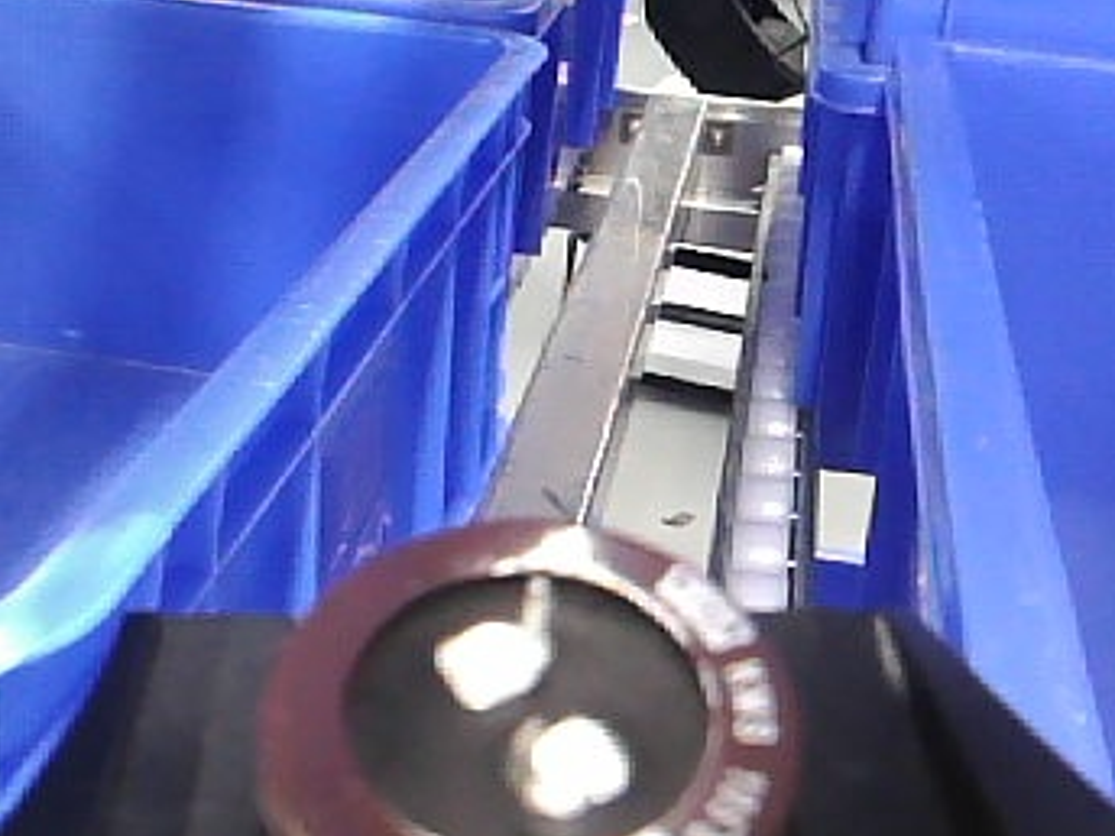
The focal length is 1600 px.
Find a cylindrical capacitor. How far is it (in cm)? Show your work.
Pixel: (533, 733)
Edge pixels: (267, 823), (782, 823)
Size in the image = 782 − 267 = 515 px
Physical size ≈ 2.6 cm
Depth = focal length × physical size ÷ size in the image = 1600 × 2.6 ÷ 515 = 8.1 cm
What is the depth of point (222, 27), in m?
0.61
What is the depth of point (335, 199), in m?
0.62
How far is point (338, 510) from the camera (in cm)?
38.8
